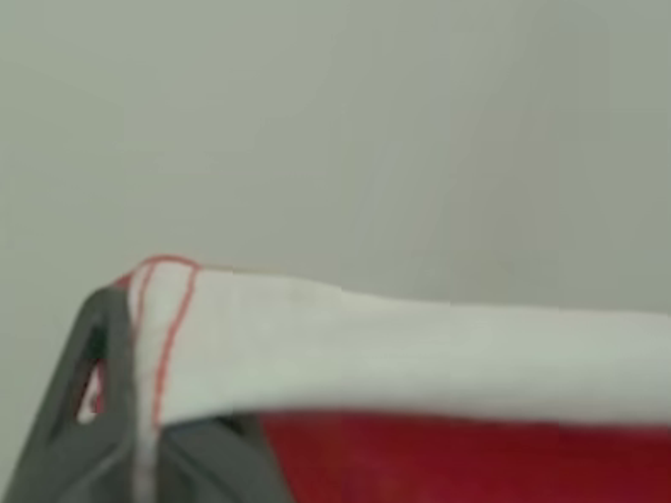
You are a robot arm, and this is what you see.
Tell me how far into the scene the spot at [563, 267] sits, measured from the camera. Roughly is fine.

Approximately 61 cm.

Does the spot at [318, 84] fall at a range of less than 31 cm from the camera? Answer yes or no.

No

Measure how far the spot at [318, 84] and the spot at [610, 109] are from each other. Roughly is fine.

Approximately 21 cm.

